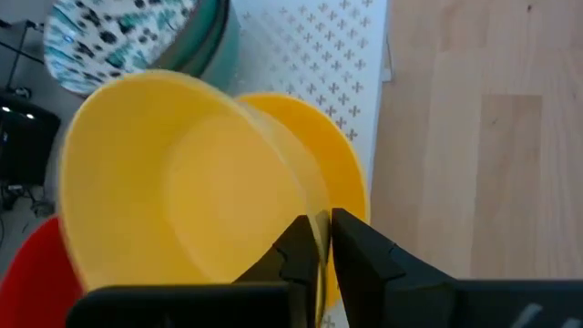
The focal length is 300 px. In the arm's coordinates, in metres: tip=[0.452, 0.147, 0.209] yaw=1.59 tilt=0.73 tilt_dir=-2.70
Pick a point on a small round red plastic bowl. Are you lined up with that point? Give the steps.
Small round red plastic bowl: at (41, 291)
Going straight down, the gripper lands at: (377, 243)
Offset right in the picture ≈ -0.199 m
Offset up in the picture ≈ -0.034 m
Picture right, in the arm's axes = (cos(yaw), sin(yaw)) = (cos(1.59), sin(1.59)) = (-0.019, 1.000)
Picture up, in the arm's axes = (-sin(yaw), cos(yaw)) = (-1.000, -0.019)
Move = offset right × picture right + offset up × picture up = -0.199 × (-0.019, 1.000) + (-0.034) × (-1.000, -0.019) = (0.038, -0.198) m
Goal = tip + move = (0.452, 0.147) + (0.038, -0.198) = (0.490, -0.051) m
Length of the move = √(0.038² + (-0.198)²) = 0.202 m
Lined up (within 0.02 m)? 0.202 ≥ 0.02, so no
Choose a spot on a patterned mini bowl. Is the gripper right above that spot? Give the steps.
Patterned mini bowl: at (110, 36)
Going straight down, the gripper lands at: (377, 243)
Offset right in the picture ≈ -0.154 m
Offset up in the picture ≈ 0.138 m
Picture right, in the arm's axes = (cos(yaw), sin(yaw)) = (cos(1.59), sin(1.59)) = (-0.019, 1.000)
Picture up, in the arm's axes = (-sin(yaw), cos(yaw)) = (-1.000, -0.019)
Move = offset right × picture right + offset up × picture up = -0.154 × (-0.019, 1.000) + 0.138 × (-1.000, -0.019) = (-0.135, -0.157) m
Goal = tip + move = (0.452, 0.147) + (-0.135, -0.157) = (0.317, -0.010) m
Length of the move = √((-0.135)² + (-0.157)²) = 0.207 m
Lined up (within 0.02 m)? 0.207 ≥ 0.02, so no
